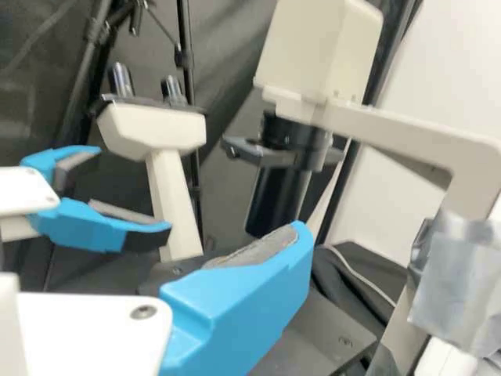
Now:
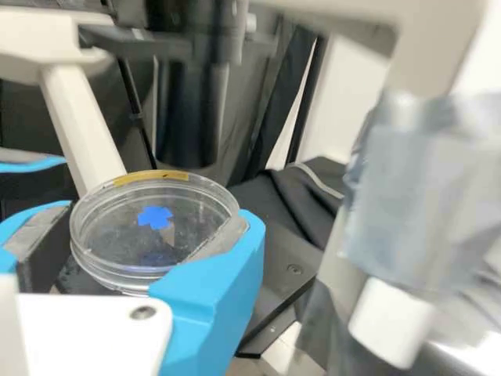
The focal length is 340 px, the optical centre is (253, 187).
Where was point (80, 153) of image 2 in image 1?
[169, 219]
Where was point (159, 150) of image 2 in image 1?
[249, 226]
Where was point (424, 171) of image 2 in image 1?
[471, 266]
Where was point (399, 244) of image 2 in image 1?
[454, 315]
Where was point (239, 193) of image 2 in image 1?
hidden
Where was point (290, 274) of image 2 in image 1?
[342, 346]
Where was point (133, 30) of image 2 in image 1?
[255, 145]
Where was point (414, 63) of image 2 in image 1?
[461, 197]
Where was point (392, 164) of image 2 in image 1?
[449, 260]
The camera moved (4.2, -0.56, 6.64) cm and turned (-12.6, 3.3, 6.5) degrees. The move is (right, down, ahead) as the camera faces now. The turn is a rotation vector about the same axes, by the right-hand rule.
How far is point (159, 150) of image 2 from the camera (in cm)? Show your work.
Match in image 1: (249, 226)
Lens distortion: small
With the camera's turn undone = (249, 226) rotated by (12.6, -3.3, -6.5) degrees = (230, 152)
Parallax in x = 230 - 159 = 71 px
Pixels from centre = 230 - 253 = -23 px
Depth = (focal length * move right - pixels from centre * move ahead) / parallax = (340 * 4.2 - (-23) * 6.64) / 71 = (1428 - (-152.72)) / 71 = 1580.72 / 71 = 22.3 cm
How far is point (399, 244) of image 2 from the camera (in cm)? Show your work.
Match in image 1: (454, 315)
Lens distortion: small
With the camera's turn undone = (454, 315) rotated by (12.6, -3.3, -6.5) degrees = (428, 212)
Parallax in y = 212 - 244 = -32 px
Pixels from centre = 212 - 187 = 25 px
Depth = (focal length * move down - pixels from centre * move ahead) / parallax = (340 * (-0.56) - 25 * 6.64) / (-32) = (-190.4 - 166) / (-32) = -356.4 / (-32) = 11.1 cm
